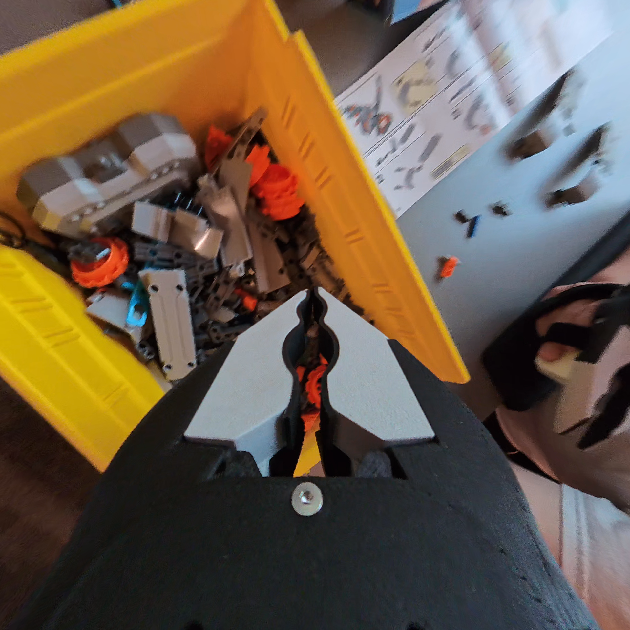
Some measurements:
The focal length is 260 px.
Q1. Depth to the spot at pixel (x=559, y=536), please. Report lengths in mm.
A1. approx. 219 mm

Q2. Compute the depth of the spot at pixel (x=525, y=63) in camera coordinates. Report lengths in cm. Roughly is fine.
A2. approx. 28 cm

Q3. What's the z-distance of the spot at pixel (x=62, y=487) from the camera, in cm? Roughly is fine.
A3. approx. 85 cm

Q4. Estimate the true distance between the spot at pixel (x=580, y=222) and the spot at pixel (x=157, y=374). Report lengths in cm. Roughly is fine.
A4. approx. 52 cm

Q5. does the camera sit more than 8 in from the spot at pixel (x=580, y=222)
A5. yes

